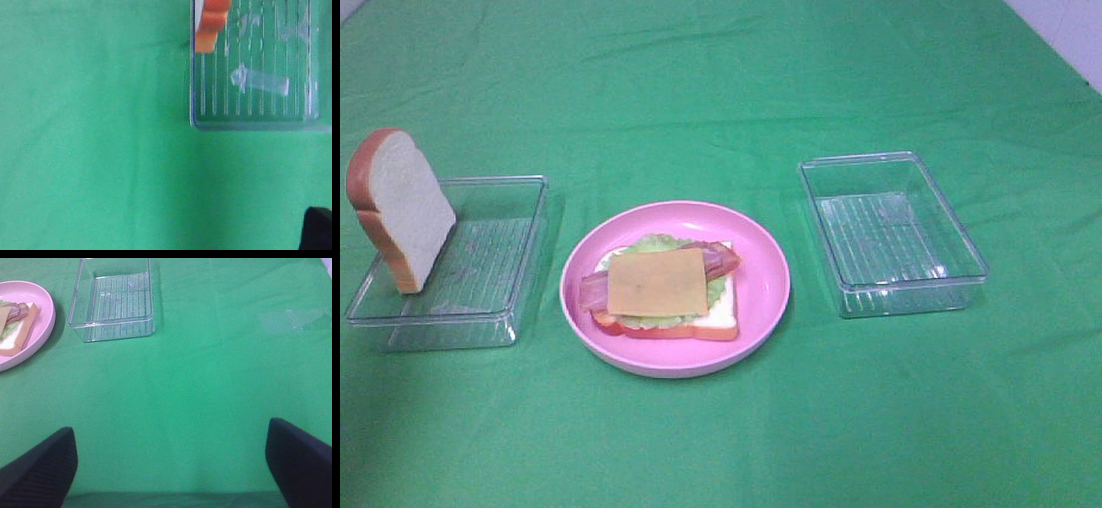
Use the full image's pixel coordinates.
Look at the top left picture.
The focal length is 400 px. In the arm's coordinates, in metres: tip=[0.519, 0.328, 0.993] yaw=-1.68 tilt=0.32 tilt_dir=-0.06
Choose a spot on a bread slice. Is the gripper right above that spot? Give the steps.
Bread slice: pixel (214, 3)
Where the gripper would land: (138, 154)
Offset right in the image ~ 0.048 m
Offset up in the image ~ 0.111 m
Image right, in the arm's axes = (cos(yaw), sin(yaw)) = (cos(-1.68), sin(-1.68)) = (-0.109, -0.994)
Image up, in the arm's axes = (-sin(yaw), cos(yaw)) = (0.994, -0.109)
Move = offset right * image right + offset up * image up = 0.048 * (-0.109, -0.994) + 0.111 * (0.994, -0.109) = (0.105, -0.060) m
New position = tip + move = (0.519, 0.328) + (0.105, -0.060) = (0.624, 0.268) m
Distance to move = sqrt(0.105**2 + (-0.060)**2) = 0.121 m
Lined up (within 0.02 m)? 0.121 >= 0.02, so no
